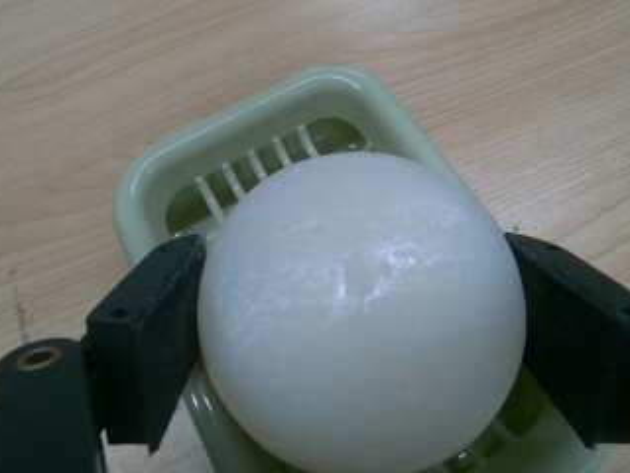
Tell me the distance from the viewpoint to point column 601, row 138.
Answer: 15.1 cm
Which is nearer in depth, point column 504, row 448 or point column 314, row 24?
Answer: point column 504, row 448
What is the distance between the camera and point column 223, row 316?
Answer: 7.5 cm
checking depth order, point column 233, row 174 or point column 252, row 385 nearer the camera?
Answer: point column 252, row 385
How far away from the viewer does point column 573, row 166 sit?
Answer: 14.8 cm
